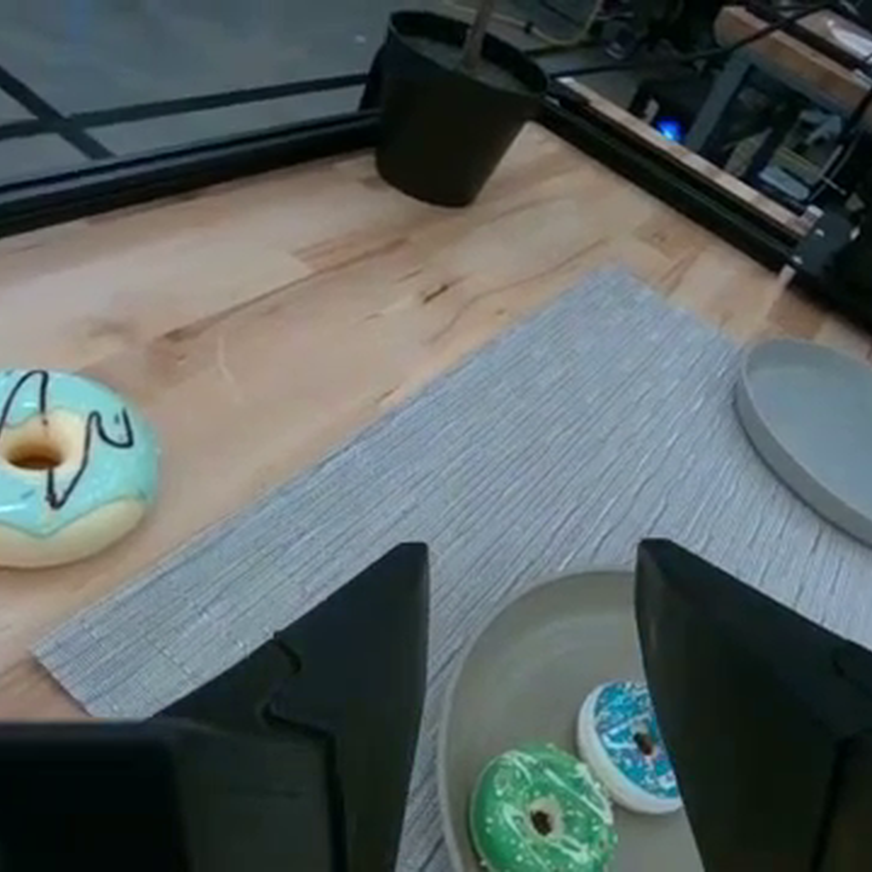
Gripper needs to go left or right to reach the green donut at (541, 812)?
Right.
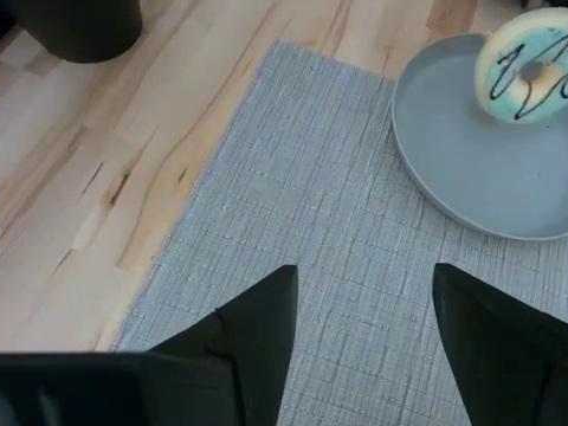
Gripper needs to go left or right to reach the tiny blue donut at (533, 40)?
Right.
